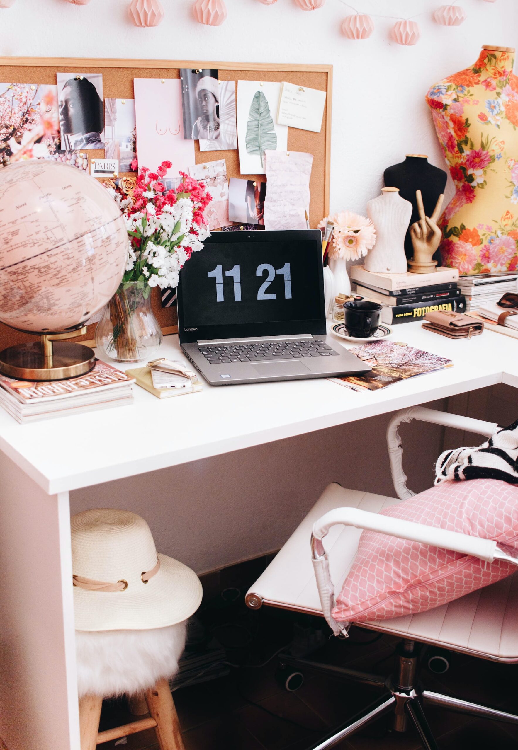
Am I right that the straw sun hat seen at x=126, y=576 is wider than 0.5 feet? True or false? True.
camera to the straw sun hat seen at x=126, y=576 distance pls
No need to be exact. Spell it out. Seven feet.
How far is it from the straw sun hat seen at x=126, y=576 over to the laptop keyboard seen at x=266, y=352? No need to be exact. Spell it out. Two feet.
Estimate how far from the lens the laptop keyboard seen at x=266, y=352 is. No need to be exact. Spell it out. Eight feet.
